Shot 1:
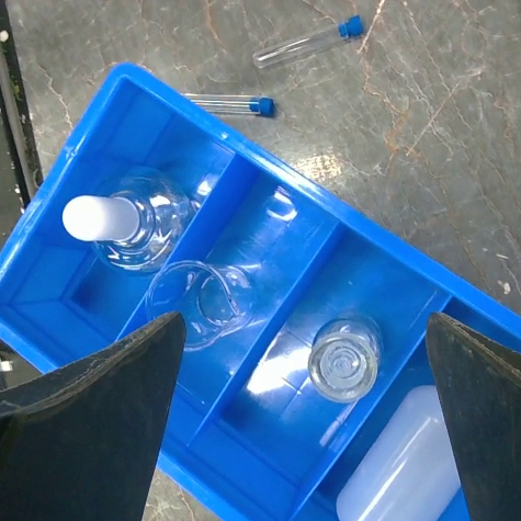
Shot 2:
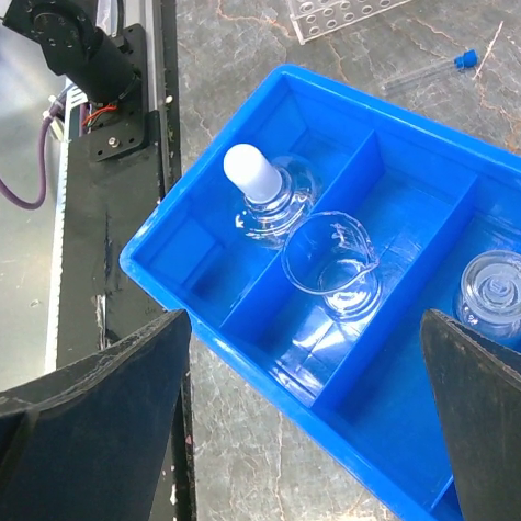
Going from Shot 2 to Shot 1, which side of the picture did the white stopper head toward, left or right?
left
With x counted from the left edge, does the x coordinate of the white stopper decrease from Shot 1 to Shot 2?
no
